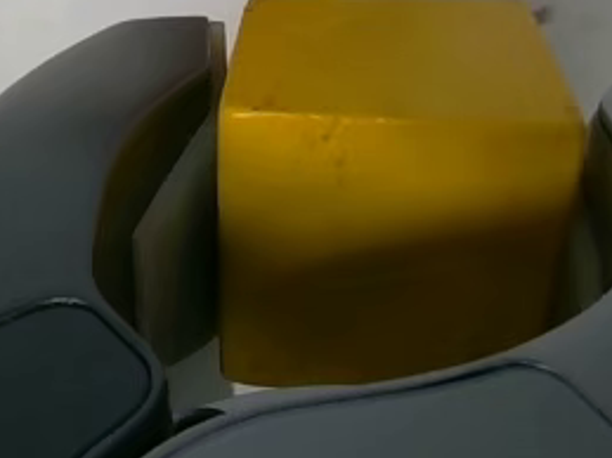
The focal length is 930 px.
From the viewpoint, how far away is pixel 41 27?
252 millimetres

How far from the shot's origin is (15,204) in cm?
8.5

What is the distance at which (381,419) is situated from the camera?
65 millimetres

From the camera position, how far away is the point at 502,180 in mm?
98

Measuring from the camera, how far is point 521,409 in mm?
66

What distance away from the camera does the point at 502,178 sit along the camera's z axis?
98 millimetres

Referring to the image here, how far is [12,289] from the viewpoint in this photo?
7.7 centimetres

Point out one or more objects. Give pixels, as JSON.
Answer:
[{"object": "yellow block", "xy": [395, 194]}]

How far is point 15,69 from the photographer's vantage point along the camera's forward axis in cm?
25.7
